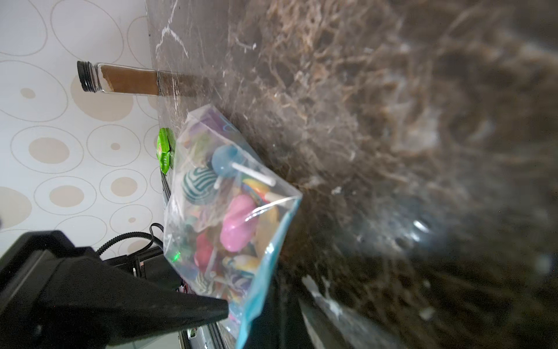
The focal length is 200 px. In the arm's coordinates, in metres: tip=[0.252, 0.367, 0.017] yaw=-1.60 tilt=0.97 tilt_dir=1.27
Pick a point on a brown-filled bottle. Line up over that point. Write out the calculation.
Brown-filled bottle: pixel (107, 78)
Spot straight below the gripper: (287, 279)
Gap right in the picture ≈ -0.368 m
Gap up in the picture ≈ 0.134 m
Picture right, in the arm's axes = (cos(yaw), sin(yaw)) = (cos(-1.60), sin(-1.60)) = (-0.029, -1.000)
Picture up, in the arm's axes = (-sin(yaw), cos(yaw)) = (1.000, -0.029)
Move = gap right * picture right + gap up * picture up = -0.368 * (-0.029, -1.000) + 0.134 * (1.000, -0.029) = (0.145, 0.364) m
Goal = tip + move = (0.252, 0.367) + (0.145, 0.364) = (0.397, 0.731) m
Distance to move = sqrt(0.145^2 + 0.364^2) = 0.392 m
Lined up before the move (within 0.02 m)? 0.392 >= 0.02, so no
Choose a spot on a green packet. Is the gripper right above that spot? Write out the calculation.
Green packet: pixel (165, 140)
Spot straight below the gripper: (287, 279)
Gap right in the picture ≈ -0.360 m
Gap up in the picture ≈ 0.040 m
Picture right, in the arm's axes = (cos(yaw), sin(yaw)) = (cos(-1.60), sin(-1.60)) = (-0.029, -1.000)
Picture up, in the arm's axes = (-sin(yaw), cos(yaw)) = (1.000, -0.029)
Move = gap right * picture right + gap up * picture up = -0.360 * (-0.029, -1.000) + 0.040 * (1.000, -0.029) = (0.050, 0.359) m
Goal = tip + move = (0.252, 0.367) + (0.050, 0.359) = (0.302, 0.726) m
Distance to move = sqrt(0.050^2 + 0.359^2) = 0.362 m
Lined up (within 0.02 m)? 0.362 >= 0.02, so no
